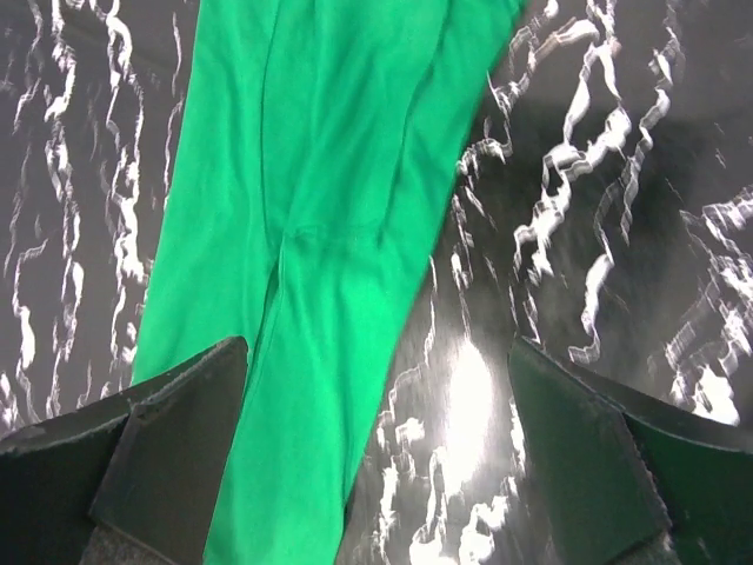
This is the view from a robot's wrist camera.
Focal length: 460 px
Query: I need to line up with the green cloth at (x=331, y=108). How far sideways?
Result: 3.2 centimetres left
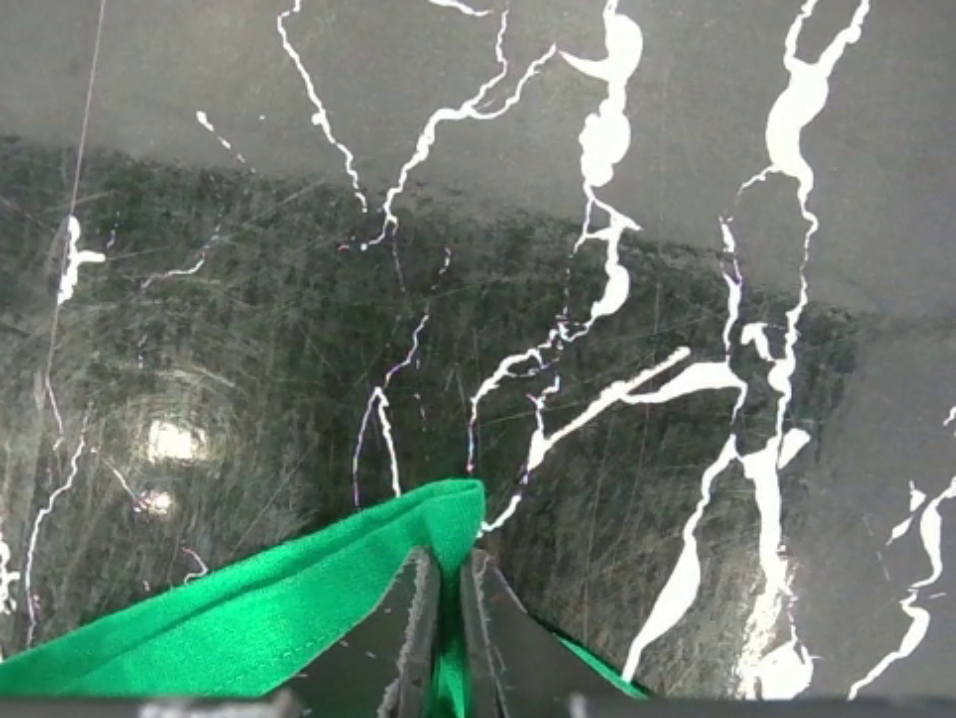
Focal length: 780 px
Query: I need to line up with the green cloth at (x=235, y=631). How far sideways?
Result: 4.3 centimetres left
